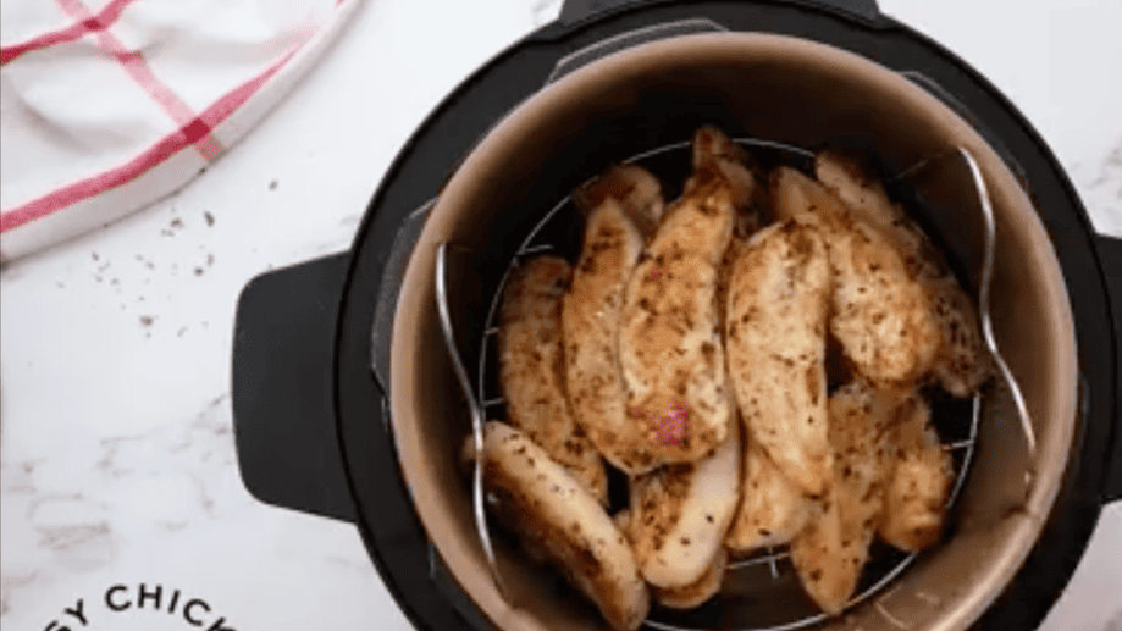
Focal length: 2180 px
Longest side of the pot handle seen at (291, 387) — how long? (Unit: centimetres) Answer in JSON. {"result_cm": 9.3}
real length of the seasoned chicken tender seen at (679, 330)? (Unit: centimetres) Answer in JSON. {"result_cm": 10.3}
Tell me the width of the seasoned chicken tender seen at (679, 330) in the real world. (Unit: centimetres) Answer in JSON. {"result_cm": 3.4}
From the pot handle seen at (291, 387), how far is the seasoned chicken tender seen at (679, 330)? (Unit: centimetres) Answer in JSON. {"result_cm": 16.8}
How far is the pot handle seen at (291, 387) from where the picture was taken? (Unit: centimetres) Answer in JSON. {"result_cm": 83.4}
